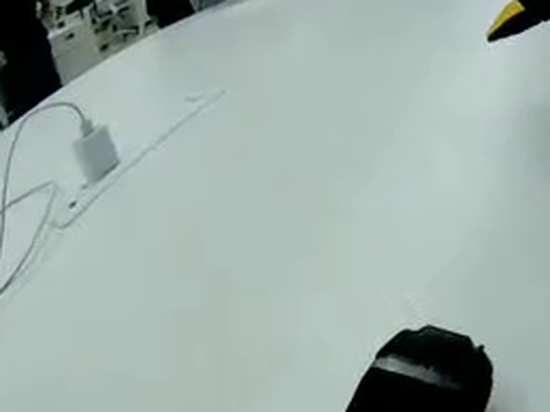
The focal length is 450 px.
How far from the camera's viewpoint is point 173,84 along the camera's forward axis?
0.720 metres

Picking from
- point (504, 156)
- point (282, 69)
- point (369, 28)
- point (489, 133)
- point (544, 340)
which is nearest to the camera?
point (544, 340)

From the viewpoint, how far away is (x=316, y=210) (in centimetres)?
35.3

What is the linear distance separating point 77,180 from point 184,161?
15.4 centimetres

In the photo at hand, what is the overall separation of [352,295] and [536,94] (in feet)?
1.232

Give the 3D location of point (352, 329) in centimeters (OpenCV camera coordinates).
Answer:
(4.5, 7.2, 25.4)

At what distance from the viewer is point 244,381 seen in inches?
9.58

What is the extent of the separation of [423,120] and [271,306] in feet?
0.875

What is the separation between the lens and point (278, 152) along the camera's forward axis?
44.2 centimetres

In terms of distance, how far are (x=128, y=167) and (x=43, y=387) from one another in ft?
0.911

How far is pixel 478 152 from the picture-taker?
0.379m

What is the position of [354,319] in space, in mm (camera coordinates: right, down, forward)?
(47, 67, 259)

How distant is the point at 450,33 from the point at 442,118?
0.354 metres

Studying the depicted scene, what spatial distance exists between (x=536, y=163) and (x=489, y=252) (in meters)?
0.134

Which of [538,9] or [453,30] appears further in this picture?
[453,30]

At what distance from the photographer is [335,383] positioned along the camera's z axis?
0.747ft

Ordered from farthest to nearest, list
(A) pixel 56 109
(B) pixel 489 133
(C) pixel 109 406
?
(A) pixel 56 109 > (B) pixel 489 133 > (C) pixel 109 406

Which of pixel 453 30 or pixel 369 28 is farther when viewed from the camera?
pixel 369 28

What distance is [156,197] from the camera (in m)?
0.433

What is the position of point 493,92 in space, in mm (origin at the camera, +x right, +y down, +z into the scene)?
(245, -146, 482)

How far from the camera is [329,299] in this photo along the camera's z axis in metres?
0.276

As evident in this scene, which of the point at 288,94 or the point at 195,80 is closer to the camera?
the point at 288,94

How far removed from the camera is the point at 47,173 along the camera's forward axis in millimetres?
575
